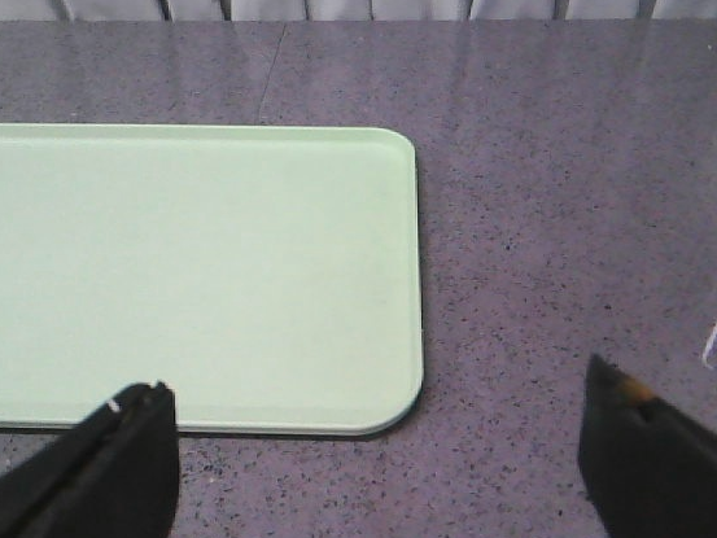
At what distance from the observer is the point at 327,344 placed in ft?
1.119

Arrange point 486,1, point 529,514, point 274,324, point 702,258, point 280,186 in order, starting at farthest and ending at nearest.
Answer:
point 486,1
point 280,186
point 702,258
point 274,324
point 529,514

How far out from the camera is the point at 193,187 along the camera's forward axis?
1.442 ft

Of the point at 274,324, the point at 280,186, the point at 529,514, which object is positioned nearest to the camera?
the point at 529,514

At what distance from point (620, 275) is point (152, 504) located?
33.2 cm

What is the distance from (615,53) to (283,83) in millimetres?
309

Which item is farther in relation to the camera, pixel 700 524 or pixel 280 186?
pixel 280 186

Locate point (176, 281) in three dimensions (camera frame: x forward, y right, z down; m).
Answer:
(0.377, -0.107, 0.008)

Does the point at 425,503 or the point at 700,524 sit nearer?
the point at 700,524

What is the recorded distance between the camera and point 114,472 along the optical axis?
0.093 meters

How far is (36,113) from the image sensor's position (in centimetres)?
53.2

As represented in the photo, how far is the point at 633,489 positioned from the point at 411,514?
7.65 inches

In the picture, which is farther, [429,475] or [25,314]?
[25,314]

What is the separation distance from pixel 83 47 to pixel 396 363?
0.492 m

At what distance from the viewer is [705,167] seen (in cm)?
45.5

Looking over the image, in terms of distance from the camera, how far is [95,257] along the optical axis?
0.391 m

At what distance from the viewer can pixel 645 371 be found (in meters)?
0.328

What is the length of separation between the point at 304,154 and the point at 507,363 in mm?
225

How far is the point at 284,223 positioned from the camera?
0.414 m

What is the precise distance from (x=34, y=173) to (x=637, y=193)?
422mm

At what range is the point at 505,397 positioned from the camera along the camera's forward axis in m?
0.318

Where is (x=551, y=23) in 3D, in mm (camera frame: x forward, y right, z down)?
(645, 196, -249)

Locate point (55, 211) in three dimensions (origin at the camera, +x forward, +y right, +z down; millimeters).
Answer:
(423, -200, -38)
